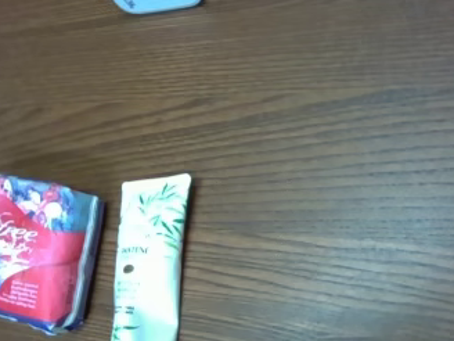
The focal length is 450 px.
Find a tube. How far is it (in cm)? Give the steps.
Pixel: (155, 197)
Edges: (115, 303), (177, 308)
Span in the image = √((177 − 115)² + (308 − 303)²) = 62 px
Physical span ≈ 5.1 cm
Distance = focal length × physical span ÷ span in the image = 450 × 5.1 ÷ 62 = 37.0 cm
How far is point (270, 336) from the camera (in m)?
0.358
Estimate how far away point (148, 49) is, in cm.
43.3
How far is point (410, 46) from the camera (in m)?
0.351
